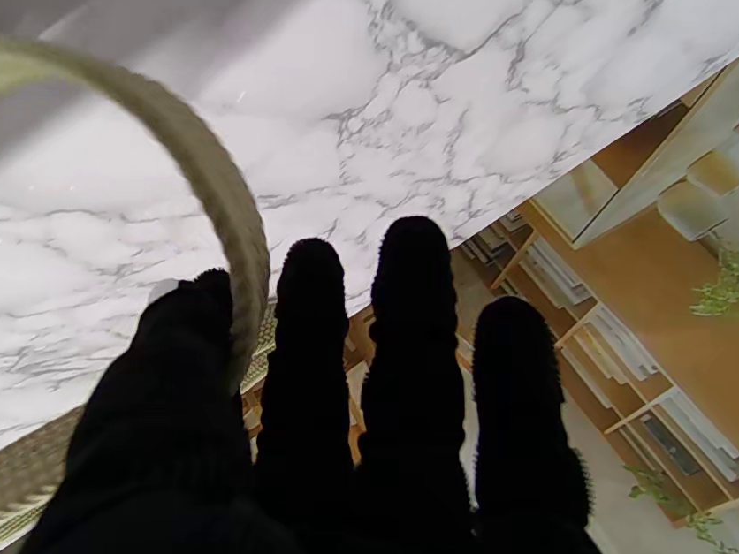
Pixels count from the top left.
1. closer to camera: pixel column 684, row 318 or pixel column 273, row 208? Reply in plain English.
The closer one is pixel column 273, row 208.
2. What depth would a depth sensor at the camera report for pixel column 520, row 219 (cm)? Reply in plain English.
I'd estimate 74.4cm.
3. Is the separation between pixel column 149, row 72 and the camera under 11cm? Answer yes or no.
no
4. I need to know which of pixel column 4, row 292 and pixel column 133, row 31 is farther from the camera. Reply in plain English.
Pixel column 4, row 292 is the more distant one.
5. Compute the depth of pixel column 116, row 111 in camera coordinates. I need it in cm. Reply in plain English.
Depth: 15.5cm.
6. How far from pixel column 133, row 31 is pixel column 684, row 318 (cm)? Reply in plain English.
It comes to 71.2cm.
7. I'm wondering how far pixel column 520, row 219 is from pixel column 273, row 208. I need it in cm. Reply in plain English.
55.8cm
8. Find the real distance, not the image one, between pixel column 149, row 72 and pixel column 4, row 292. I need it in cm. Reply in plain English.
Looks like 12.5cm.
